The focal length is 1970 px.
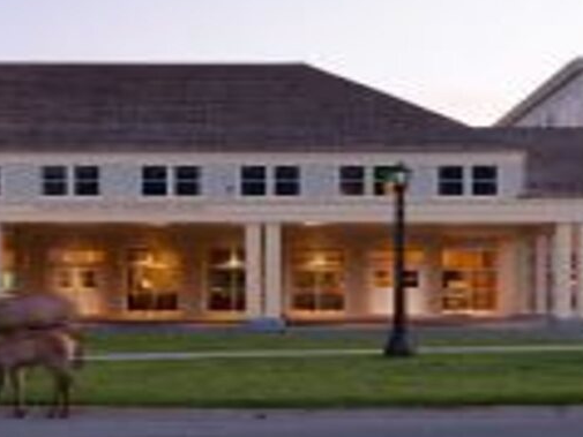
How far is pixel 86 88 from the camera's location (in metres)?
61.7

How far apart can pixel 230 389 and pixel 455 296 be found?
134ft

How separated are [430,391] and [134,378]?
4.83m

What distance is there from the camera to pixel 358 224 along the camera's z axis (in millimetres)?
60102

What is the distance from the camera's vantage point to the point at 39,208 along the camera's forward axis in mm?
58801

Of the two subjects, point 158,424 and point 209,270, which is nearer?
point 158,424

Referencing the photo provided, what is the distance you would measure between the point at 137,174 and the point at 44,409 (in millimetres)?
36370

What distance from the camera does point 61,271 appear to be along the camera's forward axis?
6480 cm

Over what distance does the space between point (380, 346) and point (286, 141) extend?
65.0 ft

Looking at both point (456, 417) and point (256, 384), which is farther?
point (256, 384)

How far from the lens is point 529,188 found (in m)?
62.6

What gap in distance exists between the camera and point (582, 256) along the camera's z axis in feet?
193

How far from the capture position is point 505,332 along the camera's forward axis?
49084 mm

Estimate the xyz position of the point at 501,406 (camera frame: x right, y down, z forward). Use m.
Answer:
(2.47, 2.22, 23.18)

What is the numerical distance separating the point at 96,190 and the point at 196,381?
32569 mm

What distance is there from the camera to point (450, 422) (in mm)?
21867

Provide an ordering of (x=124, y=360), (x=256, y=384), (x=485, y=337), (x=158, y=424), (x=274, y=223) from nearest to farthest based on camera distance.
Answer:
1. (x=158, y=424)
2. (x=256, y=384)
3. (x=124, y=360)
4. (x=485, y=337)
5. (x=274, y=223)

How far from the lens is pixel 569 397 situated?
2392cm

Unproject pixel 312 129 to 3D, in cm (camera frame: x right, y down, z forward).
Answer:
(63, -271, 6015)

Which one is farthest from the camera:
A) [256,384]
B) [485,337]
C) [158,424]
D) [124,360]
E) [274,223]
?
[274,223]

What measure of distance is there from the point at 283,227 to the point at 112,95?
6696mm

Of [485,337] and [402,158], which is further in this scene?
[402,158]

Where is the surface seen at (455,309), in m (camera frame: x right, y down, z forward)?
(5.48, 3.05, 65.86)
